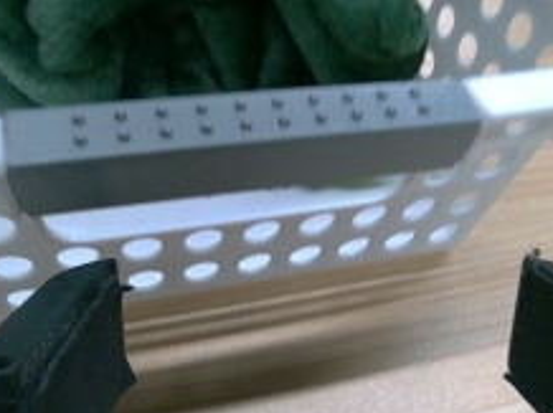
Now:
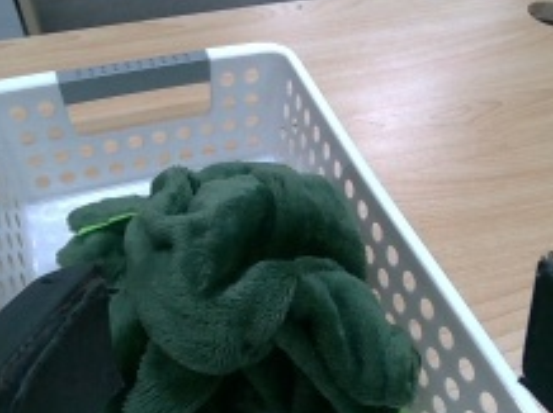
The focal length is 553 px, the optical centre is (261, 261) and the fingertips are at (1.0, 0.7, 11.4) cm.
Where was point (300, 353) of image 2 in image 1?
out of view
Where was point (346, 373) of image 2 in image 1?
out of view
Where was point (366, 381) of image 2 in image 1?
[357, 9]
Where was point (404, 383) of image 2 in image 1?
[408, 12]
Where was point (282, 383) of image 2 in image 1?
[250, 44]
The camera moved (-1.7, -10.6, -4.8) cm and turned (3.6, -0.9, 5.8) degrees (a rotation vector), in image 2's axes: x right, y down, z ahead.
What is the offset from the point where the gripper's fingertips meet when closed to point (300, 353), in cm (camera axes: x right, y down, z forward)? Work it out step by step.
Same point in image 1: out of view, so can't triangulate
Depth by eye ≈ 20.0 cm
Right of the camera = (x - centre x) · depth / focal length = (300 - 261) · 20.0 / 553 = 1.4 cm
Down from the camera = (y - centre y) · depth / focal length = (353 - 261) · 20.0 / 553 = 3.3 cm
Offset = (right, down, depth) - fingertips = (1.4, 3.3, 20.0) - (1.0, 0.7, 11.4) = (0.4, 2.6, 8.6) cm
Between the fingers? no
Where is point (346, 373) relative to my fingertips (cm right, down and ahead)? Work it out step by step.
Same point in image 1: out of view, so can't triangulate
Depth by eye ≈ 20.3 cm
Right of the camera = (x - centre x) · depth / focal length = (346 - 261) · 20.3 / 553 = 3.1 cm
Down from the camera = (y - centre y) · depth / focal length = (373 - 261) · 20.3 / 553 = 4.1 cm
Offset = (right, down, depth) - fingertips = (3.1, 4.1, 20.3) - (1.0, 0.7, 11.4) = (2.1, 3.4, 8.9) cm
Between the fingers? no
